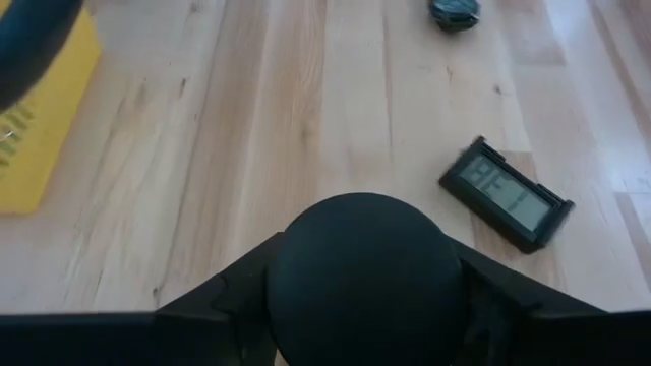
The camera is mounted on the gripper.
If I'm looking through this camera, how far away is the yellow tray seen at column 35, row 123 (centimetres)? Number only. 17.6
Sanity check: how long is the digital display seen at column 486, row 177 really (centimetres)? Number only. 4.8
depth from camera for the digital display seen at column 486, row 177
(Unit: centimetres) Number only. 18.4
